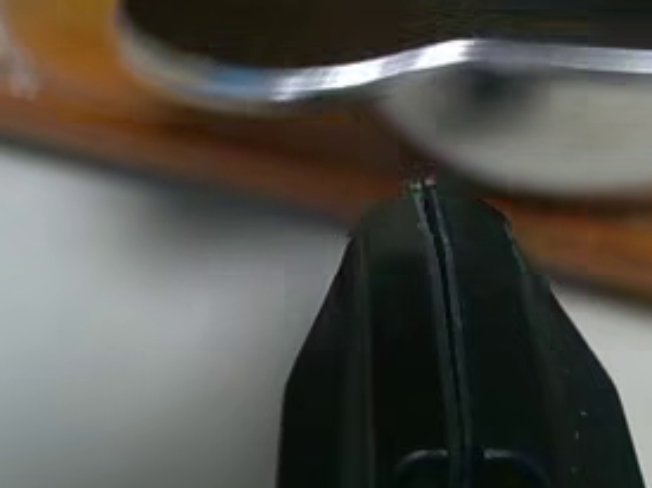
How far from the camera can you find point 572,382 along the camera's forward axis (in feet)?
0.25

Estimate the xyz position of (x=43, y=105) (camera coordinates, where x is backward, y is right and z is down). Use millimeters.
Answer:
(-193, -58, -29)

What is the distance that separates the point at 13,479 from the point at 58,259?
0.05 m

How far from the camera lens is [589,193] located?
0.407 ft

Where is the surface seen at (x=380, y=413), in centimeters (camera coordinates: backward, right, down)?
(-7.3, 0.4, 1.3)

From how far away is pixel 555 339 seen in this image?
8.0 cm

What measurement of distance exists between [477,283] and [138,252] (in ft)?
0.37

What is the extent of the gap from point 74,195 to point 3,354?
0.127ft

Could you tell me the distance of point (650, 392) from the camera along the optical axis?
0.475 ft

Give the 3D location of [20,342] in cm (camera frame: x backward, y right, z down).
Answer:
(-17.6, -5.6, 1.8)

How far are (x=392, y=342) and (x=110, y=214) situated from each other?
0.413 ft

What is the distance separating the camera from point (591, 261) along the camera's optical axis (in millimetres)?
147

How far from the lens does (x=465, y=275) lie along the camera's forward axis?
0.08 m

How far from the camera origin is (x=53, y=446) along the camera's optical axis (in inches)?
6.34

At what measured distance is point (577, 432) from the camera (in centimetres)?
7.2

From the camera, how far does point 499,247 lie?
0.290 ft
